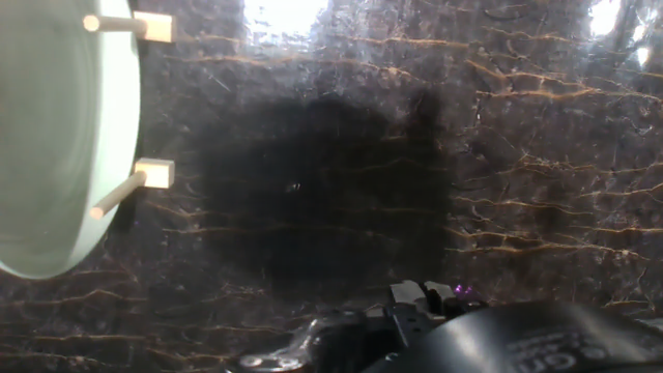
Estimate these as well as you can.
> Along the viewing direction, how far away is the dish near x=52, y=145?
It's roughly 11.8 inches from the lens.
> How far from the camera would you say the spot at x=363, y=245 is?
Depth: 17.0 inches.
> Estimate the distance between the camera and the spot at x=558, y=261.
It's roughly 18.0 inches from the lens.
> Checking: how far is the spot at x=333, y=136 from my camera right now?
15.7 inches from the camera.
